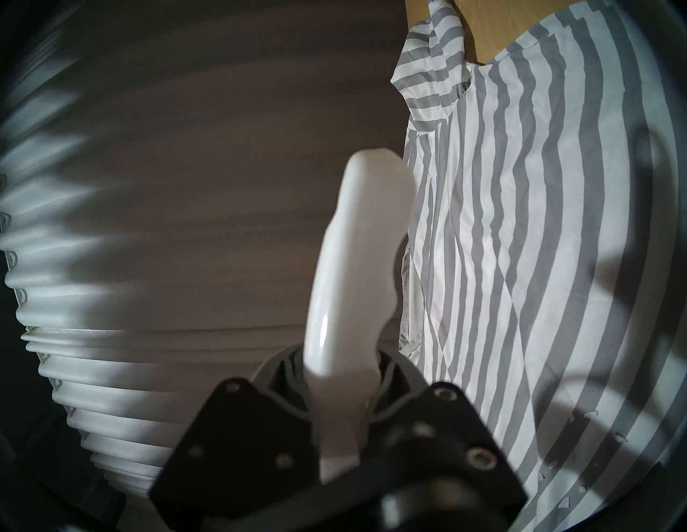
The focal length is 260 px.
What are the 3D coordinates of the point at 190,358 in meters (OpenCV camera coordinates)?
(-0.671, 0.427, 1.111)

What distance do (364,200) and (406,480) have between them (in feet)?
0.236

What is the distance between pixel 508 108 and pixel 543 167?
0.062m

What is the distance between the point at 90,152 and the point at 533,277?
1448 millimetres

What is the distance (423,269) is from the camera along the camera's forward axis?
37.1cm

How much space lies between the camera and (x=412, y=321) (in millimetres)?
434

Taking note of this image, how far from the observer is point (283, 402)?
0.073m

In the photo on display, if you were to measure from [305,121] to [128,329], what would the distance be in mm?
1201

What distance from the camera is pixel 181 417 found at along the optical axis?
3.980ft

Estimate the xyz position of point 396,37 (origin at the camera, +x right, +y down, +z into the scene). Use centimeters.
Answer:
(20.0, -80.4, 81.0)

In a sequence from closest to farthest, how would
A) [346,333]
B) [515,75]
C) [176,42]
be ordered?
1. [346,333]
2. [515,75]
3. [176,42]

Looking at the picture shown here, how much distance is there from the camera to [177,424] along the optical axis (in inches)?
48.32

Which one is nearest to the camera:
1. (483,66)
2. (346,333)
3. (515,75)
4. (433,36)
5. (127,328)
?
(346,333)

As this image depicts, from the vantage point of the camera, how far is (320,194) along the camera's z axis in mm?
976

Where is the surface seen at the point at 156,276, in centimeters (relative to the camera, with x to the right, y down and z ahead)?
(-77.6, 5.3, 103.5)

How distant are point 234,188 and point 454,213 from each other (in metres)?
0.892

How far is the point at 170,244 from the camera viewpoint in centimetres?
100.4

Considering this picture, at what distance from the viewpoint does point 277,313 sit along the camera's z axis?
1085 millimetres

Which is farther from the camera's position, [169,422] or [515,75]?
[169,422]

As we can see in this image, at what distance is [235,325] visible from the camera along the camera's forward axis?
1093 millimetres

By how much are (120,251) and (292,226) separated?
29.87 inches

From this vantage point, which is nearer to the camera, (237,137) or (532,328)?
(532,328)

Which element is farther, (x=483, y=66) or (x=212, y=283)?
(x=212, y=283)
